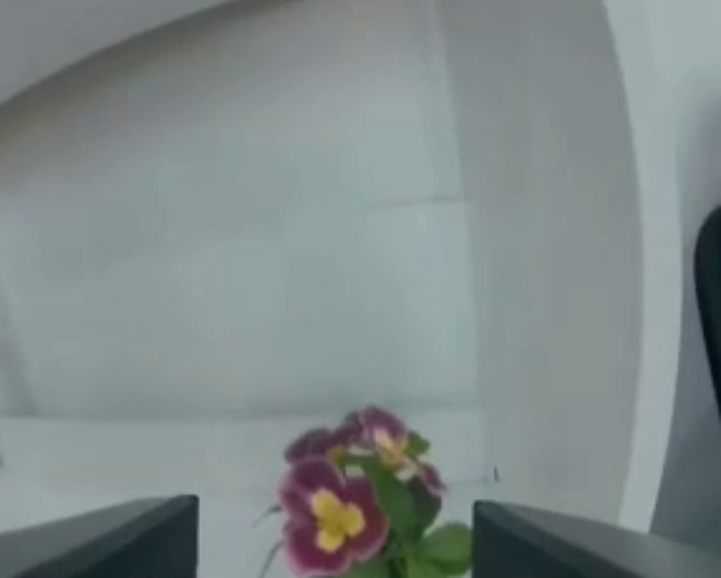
Check whether the distance from the camera to point (x=442, y=26) exceeds 70 centimeters. Yes or no?
no
How far does point (x=336, y=208) lie from the point of view of this shot?
From where the picture was taken, point (x=336, y=208) is about 37.0 centimeters away.
Depth reading at point (x=61, y=425)?
In this image, the depth of point (x=61, y=425) is roughly 39.4 centimeters.
Can you tell how far point (x=245, y=175) is from the camera?
The camera is separated from point (x=245, y=175) by 37.7 centimeters.
Give me the range from the camera to point (x=200, y=389).
Looking through the camera, point (x=200, y=389) is about 41.7 centimeters away.
How far away does point (x=386, y=104) sit from the point where this was shot?
In camera coordinates, point (x=386, y=104) has a depth of 35.0 centimeters.
how far away is point (x=213, y=188) from the camera in this shot
The depth of point (x=213, y=188) is 38.3 centimeters.
